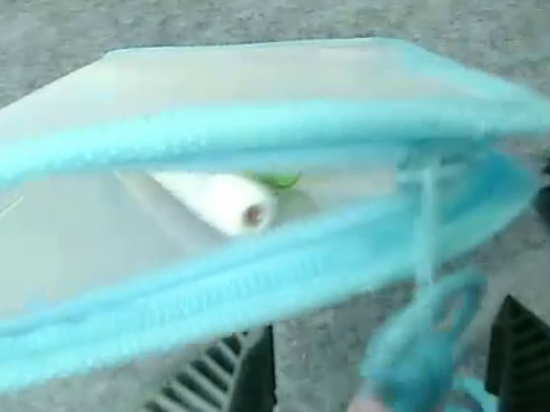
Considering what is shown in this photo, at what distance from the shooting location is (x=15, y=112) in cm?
26.6

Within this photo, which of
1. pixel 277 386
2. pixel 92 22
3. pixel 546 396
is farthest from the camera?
pixel 92 22

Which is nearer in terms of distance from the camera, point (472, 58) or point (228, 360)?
point (228, 360)

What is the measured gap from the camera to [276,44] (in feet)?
0.88

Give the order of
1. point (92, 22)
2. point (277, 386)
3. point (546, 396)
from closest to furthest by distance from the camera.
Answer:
point (546, 396) → point (277, 386) → point (92, 22)

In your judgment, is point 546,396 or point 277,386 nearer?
point 546,396

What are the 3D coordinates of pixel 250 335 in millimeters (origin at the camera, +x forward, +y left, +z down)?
(126, 5, 25)

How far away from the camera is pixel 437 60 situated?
9.82 inches

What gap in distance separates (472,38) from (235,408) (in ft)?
0.65

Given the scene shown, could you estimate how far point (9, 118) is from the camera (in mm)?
264

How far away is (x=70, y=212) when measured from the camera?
0.23 meters

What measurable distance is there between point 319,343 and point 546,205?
115mm

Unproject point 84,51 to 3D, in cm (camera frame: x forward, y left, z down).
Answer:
(28.3, 7.8, -6.4)

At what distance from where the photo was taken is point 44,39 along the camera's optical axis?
290 millimetres

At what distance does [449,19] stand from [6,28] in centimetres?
18.6

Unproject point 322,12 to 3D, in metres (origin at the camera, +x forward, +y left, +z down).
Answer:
(0.271, -0.020, -0.080)

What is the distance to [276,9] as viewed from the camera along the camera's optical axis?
0.906 ft

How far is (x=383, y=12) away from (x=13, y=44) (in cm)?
15.5

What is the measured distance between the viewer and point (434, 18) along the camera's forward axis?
26.0cm

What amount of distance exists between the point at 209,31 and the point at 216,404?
0.20 meters

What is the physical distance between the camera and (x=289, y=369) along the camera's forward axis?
0.21 metres

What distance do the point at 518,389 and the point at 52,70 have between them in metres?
0.24

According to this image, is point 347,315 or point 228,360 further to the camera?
point 347,315
